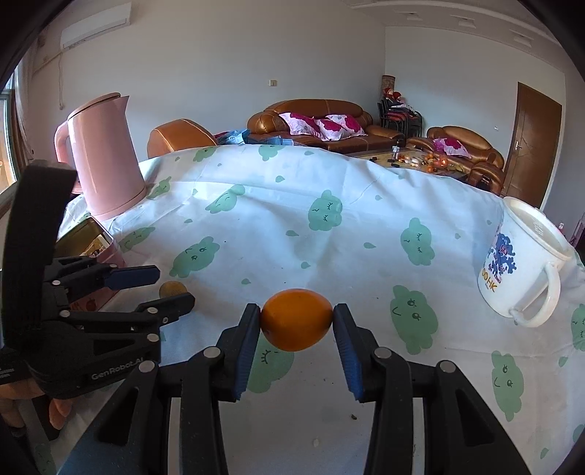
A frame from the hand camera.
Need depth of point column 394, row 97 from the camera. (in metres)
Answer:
Approximately 2.940m.
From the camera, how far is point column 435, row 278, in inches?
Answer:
Close to 7.6in.
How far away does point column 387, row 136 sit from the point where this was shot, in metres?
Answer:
Depth: 2.706m.
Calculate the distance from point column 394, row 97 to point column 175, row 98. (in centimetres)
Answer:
About 340.3cm apart.
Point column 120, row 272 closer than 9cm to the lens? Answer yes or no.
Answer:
no
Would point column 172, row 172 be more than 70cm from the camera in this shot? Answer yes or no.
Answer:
no
